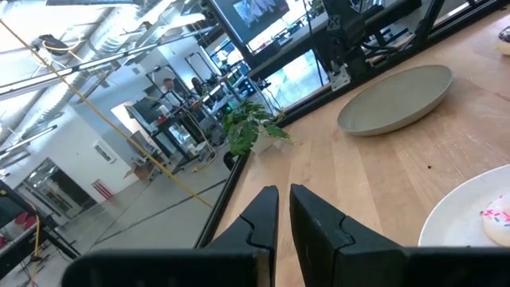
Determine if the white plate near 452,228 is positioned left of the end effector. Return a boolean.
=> False
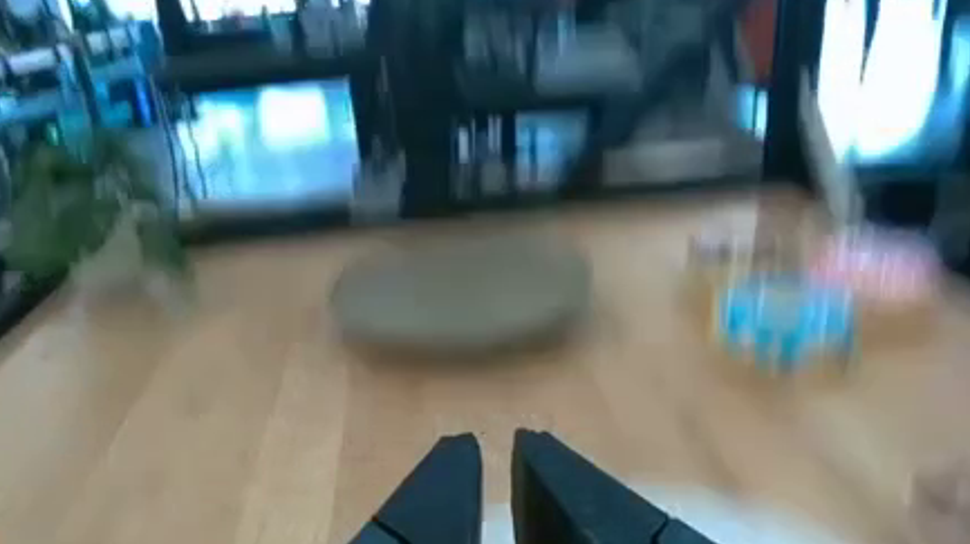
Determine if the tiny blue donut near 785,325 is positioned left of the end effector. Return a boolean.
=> False
